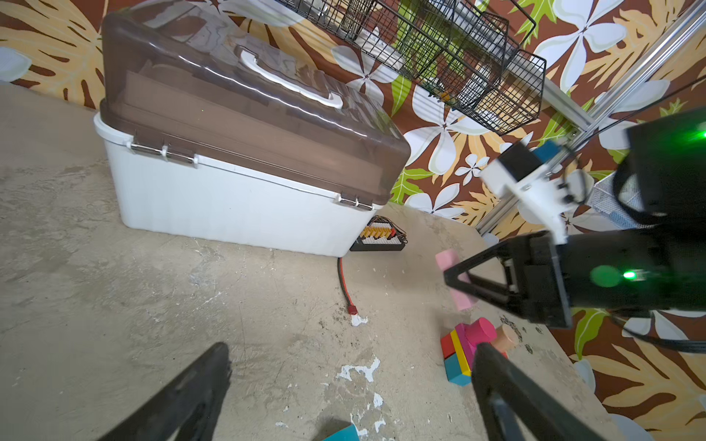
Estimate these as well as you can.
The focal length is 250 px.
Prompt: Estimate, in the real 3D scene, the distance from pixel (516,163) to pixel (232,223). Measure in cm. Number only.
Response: 33

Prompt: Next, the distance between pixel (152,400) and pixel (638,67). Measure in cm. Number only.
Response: 98

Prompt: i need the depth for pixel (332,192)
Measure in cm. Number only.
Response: 32

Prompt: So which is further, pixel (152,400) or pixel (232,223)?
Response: pixel (232,223)

